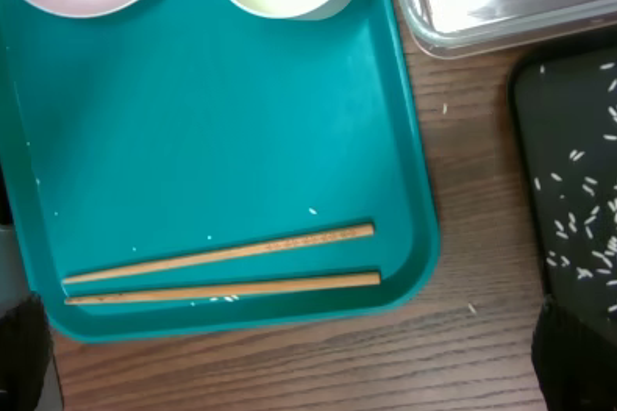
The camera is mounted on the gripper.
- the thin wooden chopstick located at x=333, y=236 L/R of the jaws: right
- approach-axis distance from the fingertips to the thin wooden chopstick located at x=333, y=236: 0.20m
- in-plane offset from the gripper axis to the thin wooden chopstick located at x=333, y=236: right 0.03m, then down 0.12m
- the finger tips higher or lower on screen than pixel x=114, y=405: higher
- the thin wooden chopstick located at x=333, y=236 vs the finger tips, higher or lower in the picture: higher
